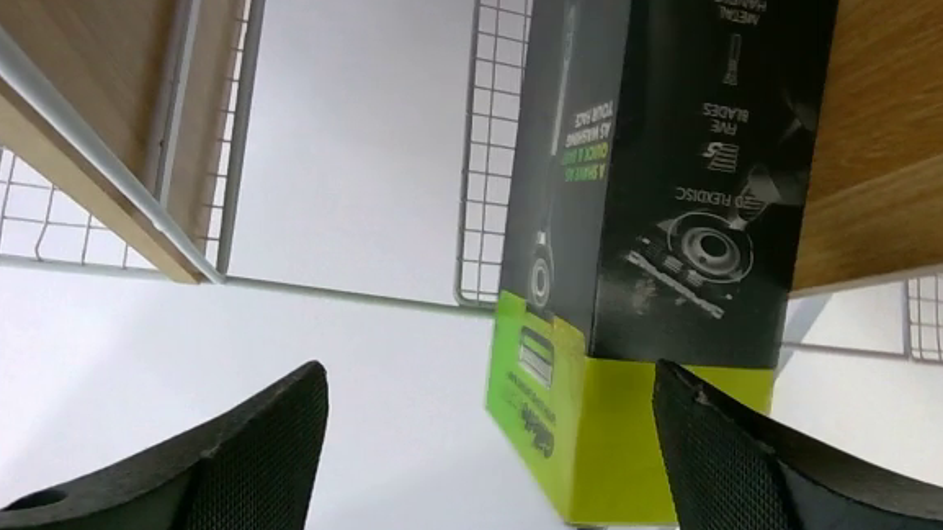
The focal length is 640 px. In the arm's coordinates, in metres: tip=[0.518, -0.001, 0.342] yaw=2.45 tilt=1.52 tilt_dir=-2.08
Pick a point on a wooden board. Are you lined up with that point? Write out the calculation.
Wooden board: pixel (917, 156)
Spot straight below the gripper: (586, 386)
Error right in the image ≈ 0.063 m
Error up in the image ≈ 0.031 m
Image right, in the arm's axes = (cos(yaw), sin(yaw)) = (cos(2.45), sin(2.45)) = (-0.770, 0.638)
Image up, in the arm's axes = (-sin(yaw), cos(yaw)) = (-0.638, -0.770)
Move = error right × image right + error up × image up = 0.063 × (-0.770, 0.638) + 0.031 × (-0.638, -0.770) = (-0.068, 0.016) m
Goal = tip + move = (0.518, -0.001) + (-0.068, 0.016) = (0.450, 0.015) m
Distance to move = √((-0.068)² + 0.016²) = 0.070 m
Lined up (within 0.02 m)? 0.070 ≥ 0.02, so no
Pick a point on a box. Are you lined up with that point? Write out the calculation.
Box: pixel (685, 15)
Spot straight below the gripper: (586, 386)
Error right in the image ≈ 0.054 m
Error up in the image ≈ 0.073 m
Image right, in the arm's axes = (cos(yaw), sin(yaw)) = (cos(2.45), sin(2.45)) = (-0.770, 0.638)
Image up, in the arm's axes = (-sin(yaw), cos(yaw)) = (-0.638, -0.770)
Move = error right × image right + error up × image up = 0.054 × (-0.770, 0.638) + 0.073 × (-0.638, -0.770) = (-0.088, -0.022) m
Goal = tip + move = (0.518, -0.001) + (-0.088, -0.022) = (0.430, -0.023) m
Distance to move = √((-0.088)² + (-0.022)²) = 0.091 m
Lined up (within 0.02 m)? 0.091 ≥ 0.02, so no
